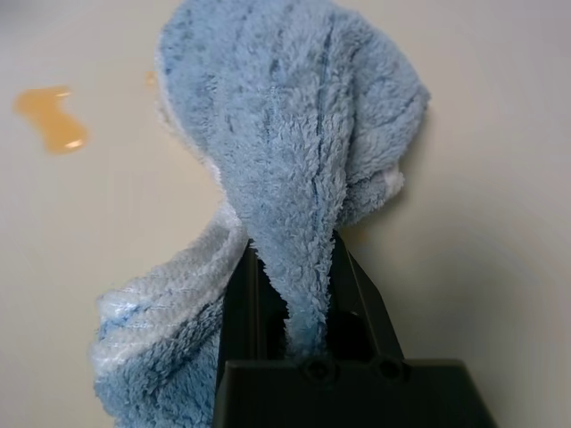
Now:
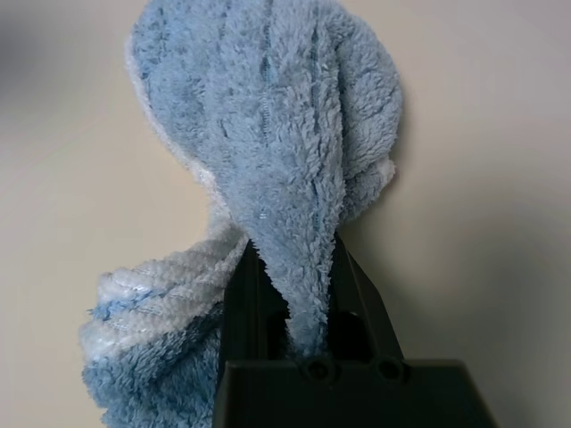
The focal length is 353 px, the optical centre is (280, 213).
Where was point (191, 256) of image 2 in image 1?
moved
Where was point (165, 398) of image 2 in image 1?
moved
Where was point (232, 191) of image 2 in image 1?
moved
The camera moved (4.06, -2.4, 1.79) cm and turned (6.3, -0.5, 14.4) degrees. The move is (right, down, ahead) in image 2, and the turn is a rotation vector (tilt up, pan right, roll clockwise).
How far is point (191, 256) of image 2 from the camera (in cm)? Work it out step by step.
Match in image 1: it moved, so can't triangulate
Depth ~ 10.5 cm
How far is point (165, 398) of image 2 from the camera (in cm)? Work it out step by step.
Match in image 1: it moved, so can't triangulate
Depth ~ 9.6 cm
